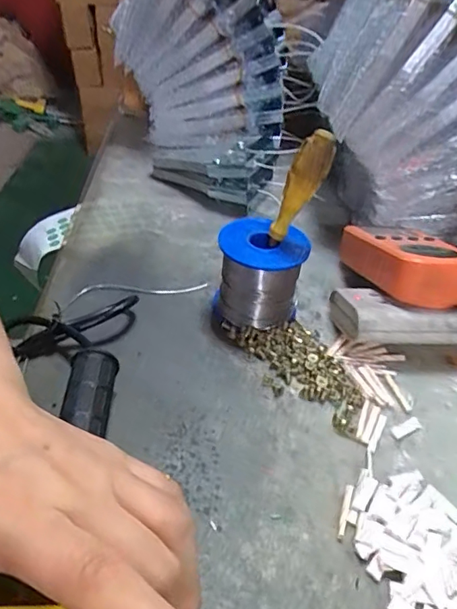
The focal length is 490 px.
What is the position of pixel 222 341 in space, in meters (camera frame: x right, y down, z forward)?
(-0.004, 0.027, 0.358)

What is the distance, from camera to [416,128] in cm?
41.8

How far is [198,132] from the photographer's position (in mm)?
600

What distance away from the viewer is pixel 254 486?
0.270 m

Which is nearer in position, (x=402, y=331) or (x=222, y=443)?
(x=222, y=443)

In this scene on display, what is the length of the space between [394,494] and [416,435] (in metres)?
0.054

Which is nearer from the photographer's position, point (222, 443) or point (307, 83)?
point (222, 443)

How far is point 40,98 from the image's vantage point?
2596 millimetres

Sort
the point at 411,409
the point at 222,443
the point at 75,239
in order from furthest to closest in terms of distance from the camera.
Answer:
the point at 75,239 → the point at 411,409 → the point at 222,443

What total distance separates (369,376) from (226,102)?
0.392 metres

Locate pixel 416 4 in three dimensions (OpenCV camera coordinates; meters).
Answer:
(0.145, -0.231, 0.376)

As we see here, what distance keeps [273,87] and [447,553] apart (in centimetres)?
50.0

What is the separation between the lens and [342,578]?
237 millimetres

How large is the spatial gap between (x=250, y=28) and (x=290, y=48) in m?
0.087

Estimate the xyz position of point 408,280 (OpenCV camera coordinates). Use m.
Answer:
(0.124, -0.017, 0.338)

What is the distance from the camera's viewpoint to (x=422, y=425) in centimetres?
31.5

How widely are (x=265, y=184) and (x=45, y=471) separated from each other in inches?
16.39

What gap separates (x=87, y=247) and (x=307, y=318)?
20.2 centimetres

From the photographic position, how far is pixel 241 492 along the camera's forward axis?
0.267 meters

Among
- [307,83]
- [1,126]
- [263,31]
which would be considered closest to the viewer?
[263,31]

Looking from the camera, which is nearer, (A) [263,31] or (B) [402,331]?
(B) [402,331]

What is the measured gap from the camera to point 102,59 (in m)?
2.005

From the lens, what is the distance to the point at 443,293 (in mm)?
330
